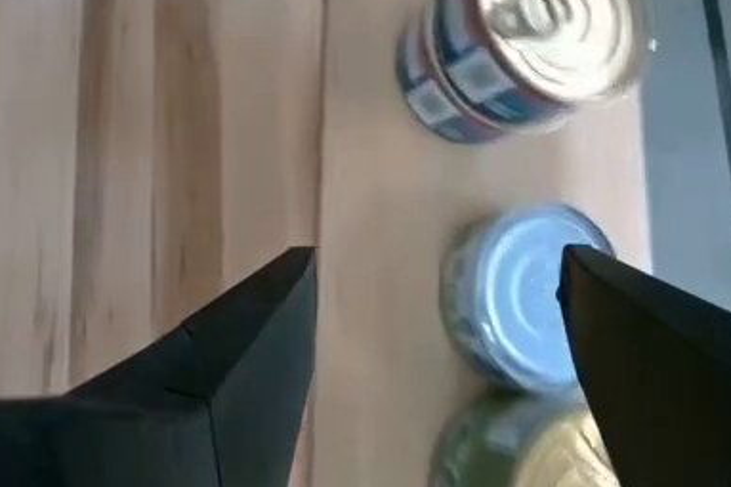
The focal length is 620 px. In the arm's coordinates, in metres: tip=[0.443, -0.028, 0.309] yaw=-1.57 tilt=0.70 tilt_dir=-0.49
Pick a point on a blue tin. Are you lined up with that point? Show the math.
Blue tin: pixel (436, 104)
Spot straight below the gripper: (223, 304)
Error right in the image ≈ 0.069 m
Error up in the image ≈ 0.088 m
Image right, in the arm's axes = (cos(yaw), sin(yaw)) = (cos(-1.57), sin(-1.57)) = (0.001, -1.000)
Image up, in the arm's axes = (-sin(yaw), cos(yaw)) = (1.000, 0.001)
Move = error right × image right + error up × image up = 0.069 × (0.001, -1.000) + 0.088 × (1.000, 0.001) = (0.088, -0.069) m
Goal = tip + move = (0.443, -0.028) + (0.088, -0.069) = (0.531, -0.097) m
Length of the move = √(0.088² + (-0.069)²) = 0.112 m
Lined up (within 0.02 m)? 0.112 ≥ 0.02, so no
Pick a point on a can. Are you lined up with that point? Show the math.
Can: pixel (502, 317)
Spot straight below the gripper: (223, 304)
Error right in the image ≈ 0.101 m
Error up in the image ≈ -0.008 m
Image right, in the arm's axes = (cos(yaw), sin(yaw)) = (cos(-1.57), sin(-1.57)) = (0.001, -1.000)
Image up, in the arm's axes = (-sin(yaw), cos(yaw)) = (1.000, 0.001)
Move = error right × image right + error up × image up = 0.101 × (0.001, -1.000) + (-0.008) × (1.000, 0.001) = (-0.008, -0.101) m
Goal = tip + move = (0.443, -0.028) + (-0.008, -0.101) = (0.435, -0.129) m
Length of the move = √((-0.008)² + (-0.101)²) = 0.101 m
Lined up (within 0.02 m)? 0.101 ≥ 0.02, so no
